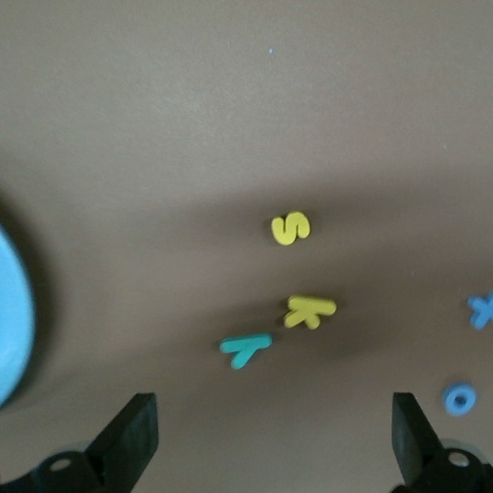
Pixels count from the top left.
fingers to the blue plate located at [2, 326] forward along the gripper's axis:
90 millimeters.
TCP correction for the blue plate:
182 millimeters left; 6 millimeters up.
